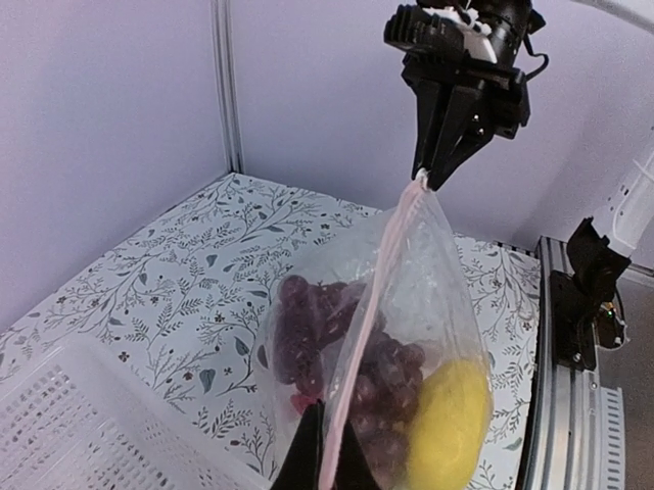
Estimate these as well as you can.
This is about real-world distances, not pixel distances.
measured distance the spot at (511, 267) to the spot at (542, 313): 4.2 inches
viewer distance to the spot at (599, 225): 13.6 inches
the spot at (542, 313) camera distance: 17.6 inches
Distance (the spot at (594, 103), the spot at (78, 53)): 33.6 inches
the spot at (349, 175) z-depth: 28.9 inches
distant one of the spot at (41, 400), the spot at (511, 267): The spot at (511, 267)
